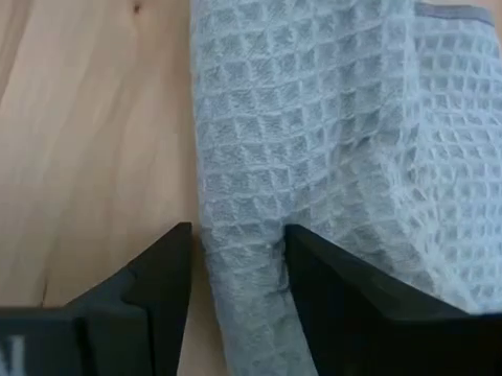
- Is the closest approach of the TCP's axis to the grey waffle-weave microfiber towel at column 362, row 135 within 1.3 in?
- no
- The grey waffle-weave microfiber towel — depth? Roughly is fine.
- That's 5 in.
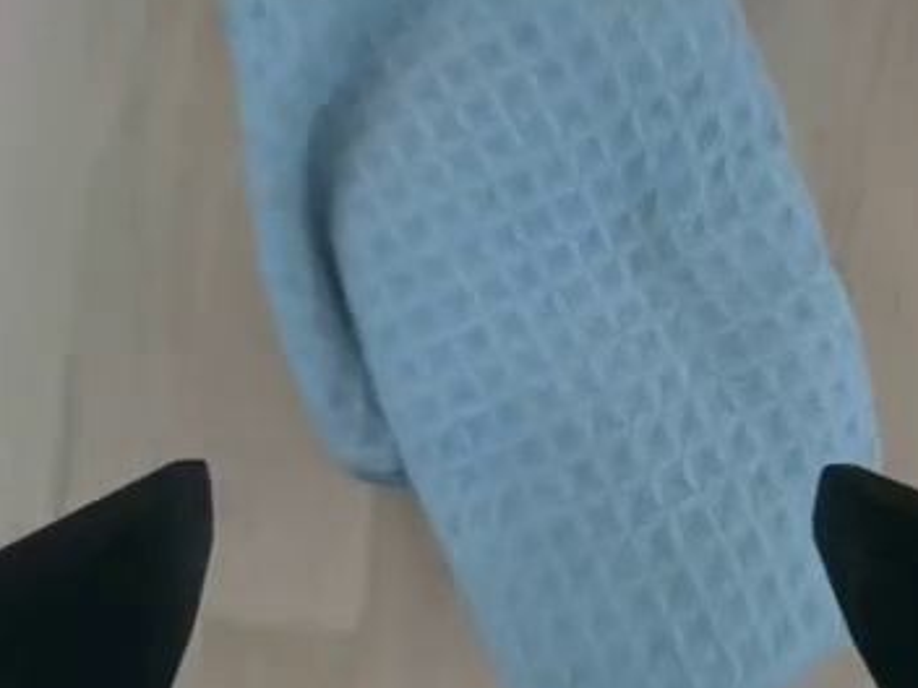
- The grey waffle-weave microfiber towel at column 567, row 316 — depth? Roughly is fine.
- That's 7 in.
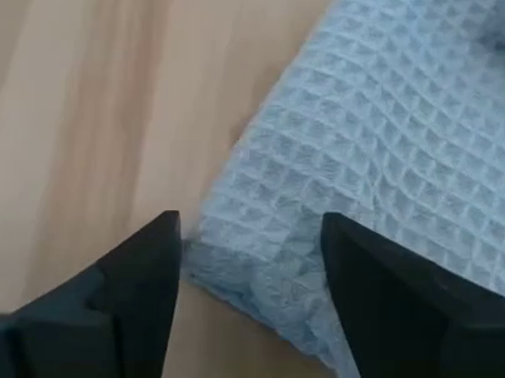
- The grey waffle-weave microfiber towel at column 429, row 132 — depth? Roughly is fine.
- That's 5 in.
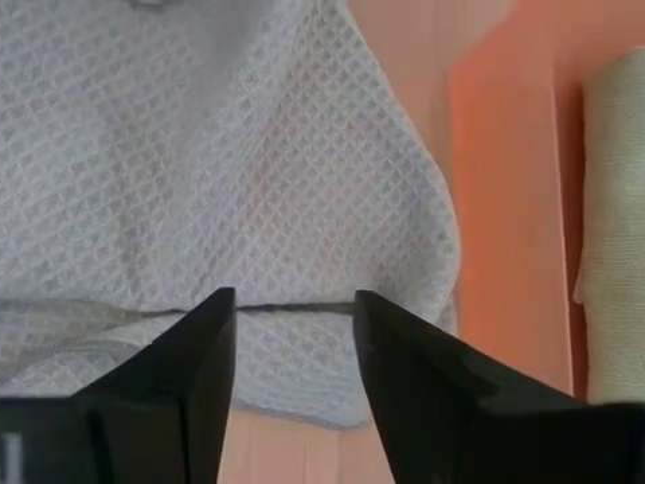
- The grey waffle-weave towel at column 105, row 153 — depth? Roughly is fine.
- That's 7 in.
